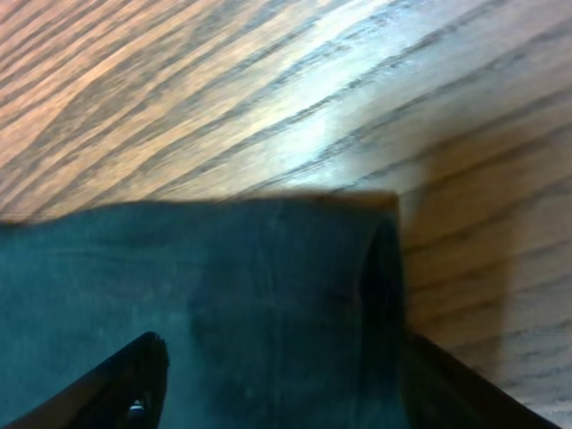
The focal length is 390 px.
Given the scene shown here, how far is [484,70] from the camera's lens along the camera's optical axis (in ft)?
0.27

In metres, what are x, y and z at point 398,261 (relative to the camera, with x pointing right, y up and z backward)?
(0.027, -0.011, -0.093)

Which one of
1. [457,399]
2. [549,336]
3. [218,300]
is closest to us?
[457,399]

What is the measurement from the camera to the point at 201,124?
0.10 metres

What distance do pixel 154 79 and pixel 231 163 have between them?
3.2 cm

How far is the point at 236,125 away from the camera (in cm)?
10.0

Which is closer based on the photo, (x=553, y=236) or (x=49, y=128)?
(x=553, y=236)

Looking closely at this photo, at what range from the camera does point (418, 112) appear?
8.7 centimetres

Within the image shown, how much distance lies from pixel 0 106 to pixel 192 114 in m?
0.07

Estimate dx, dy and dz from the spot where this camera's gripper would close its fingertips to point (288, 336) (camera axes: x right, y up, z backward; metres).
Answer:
(0.002, 0.001, -0.010)

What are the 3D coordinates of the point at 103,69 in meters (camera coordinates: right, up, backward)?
(-0.052, 0.041, -0.108)

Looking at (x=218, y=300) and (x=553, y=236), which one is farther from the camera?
(x=218, y=300)

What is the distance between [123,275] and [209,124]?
0.178 ft

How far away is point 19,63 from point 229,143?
74 mm

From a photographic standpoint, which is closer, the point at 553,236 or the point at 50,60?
the point at 553,236

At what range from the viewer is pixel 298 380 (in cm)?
10.7

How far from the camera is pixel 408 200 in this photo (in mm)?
91

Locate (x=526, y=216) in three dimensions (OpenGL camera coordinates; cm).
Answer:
(5.2, 0.0, -8.4)

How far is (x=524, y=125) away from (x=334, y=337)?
67 millimetres

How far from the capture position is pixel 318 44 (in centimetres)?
9.0

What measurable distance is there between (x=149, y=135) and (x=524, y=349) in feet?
0.36

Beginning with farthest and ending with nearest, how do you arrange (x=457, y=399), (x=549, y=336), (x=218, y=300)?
(x=218, y=300), (x=549, y=336), (x=457, y=399)

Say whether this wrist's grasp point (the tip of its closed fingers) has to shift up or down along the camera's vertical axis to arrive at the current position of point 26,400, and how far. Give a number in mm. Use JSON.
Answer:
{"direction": "down", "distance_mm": 36}

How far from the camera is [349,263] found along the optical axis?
96mm

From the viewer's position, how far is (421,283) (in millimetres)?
93

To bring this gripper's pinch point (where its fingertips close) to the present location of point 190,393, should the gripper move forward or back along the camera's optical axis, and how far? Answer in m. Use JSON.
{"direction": "forward", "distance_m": 0.025}

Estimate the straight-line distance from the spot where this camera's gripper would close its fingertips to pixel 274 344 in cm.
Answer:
1.2
